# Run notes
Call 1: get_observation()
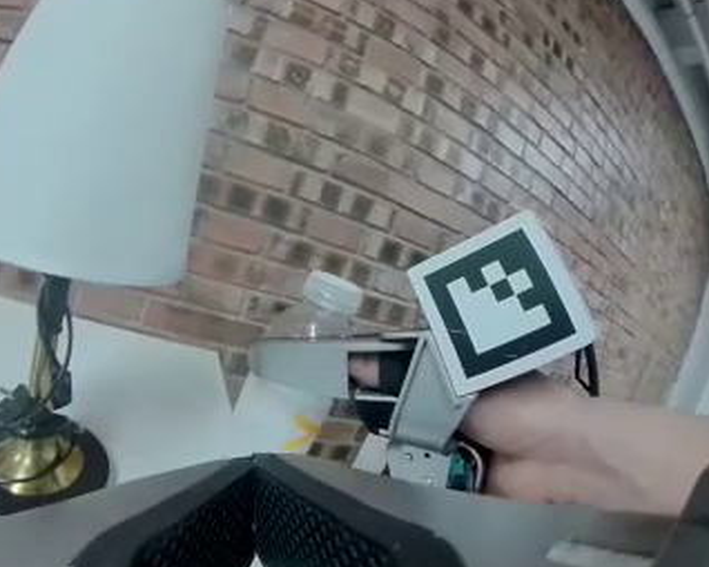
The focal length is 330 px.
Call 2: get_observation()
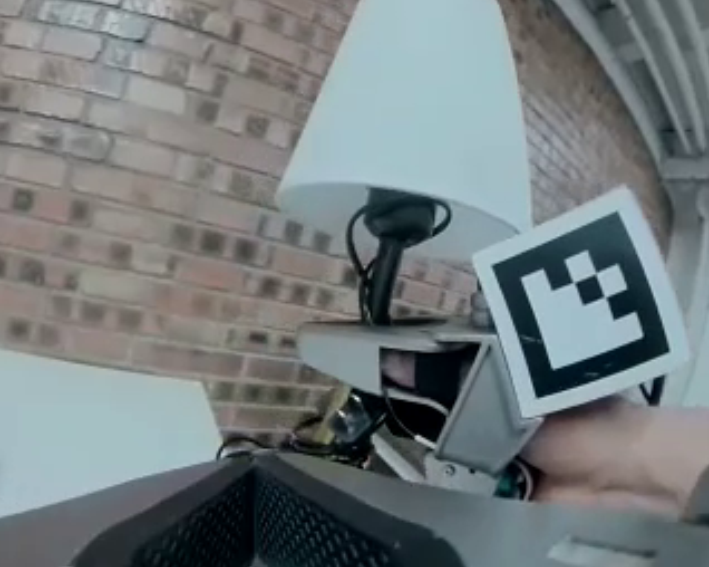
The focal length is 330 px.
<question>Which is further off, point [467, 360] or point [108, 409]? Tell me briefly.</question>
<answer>Point [108, 409].</answer>
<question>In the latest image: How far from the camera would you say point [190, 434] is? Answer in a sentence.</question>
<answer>That's 17.5 inches.</answer>
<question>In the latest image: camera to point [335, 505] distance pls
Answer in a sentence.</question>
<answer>The depth is 3.1 inches.</answer>
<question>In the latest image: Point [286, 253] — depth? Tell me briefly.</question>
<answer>Depth: 26.8 inches.</answer>
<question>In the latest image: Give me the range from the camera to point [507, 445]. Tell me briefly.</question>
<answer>Roughly 5.2 inches.</answer>
